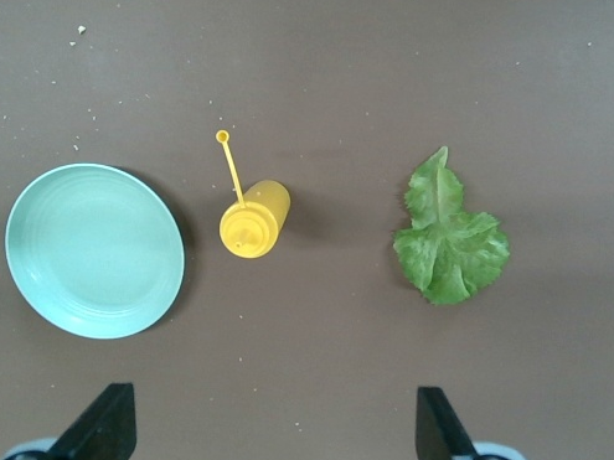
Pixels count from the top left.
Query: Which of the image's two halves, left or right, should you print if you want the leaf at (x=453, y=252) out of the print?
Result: left
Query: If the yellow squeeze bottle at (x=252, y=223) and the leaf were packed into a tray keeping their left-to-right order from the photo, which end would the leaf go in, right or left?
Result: right
